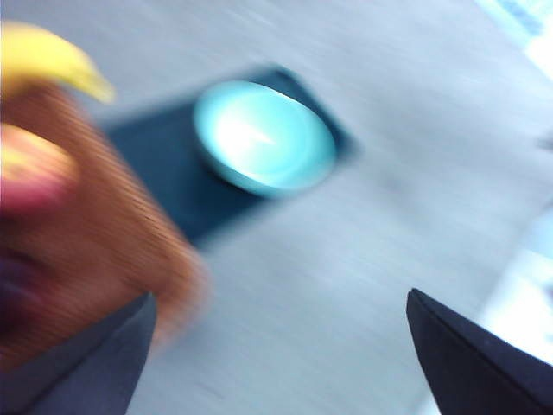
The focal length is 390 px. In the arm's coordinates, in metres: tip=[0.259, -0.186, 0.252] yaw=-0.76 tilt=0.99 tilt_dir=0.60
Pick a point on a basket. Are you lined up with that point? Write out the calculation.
Basket: pixel (95, 251)
Where the gripper would land if lowered vertically: (193, 409)
Offset right in the image ≈ -0.097 m
Offset up in the image ≈ 0.111 m
Image right, in the arm's axes = (cos(yaw), sin(yaw)) = (cos(-0.76), sin(-0.76)) = (0.725, -0.689)
Image up, in the arm's axes = (-sin(yaw), cos(yaw)) = (0.689, 0.725)
Move = offset right × image right + offset up × image up = -0.097 × (0.725, -0.689) + 0.111 × (0.689, 0.725) = (0.006, 0.147) m
Target = tip + move = (0.259, -0.186) + (0.006, 0.147) = (0.265, -0.039) m
Distance to move = √(0.006² + 0.147²) = 0.147 m
Lined up (within 0.02 m)? 0.147 ≥ 0.02, so no
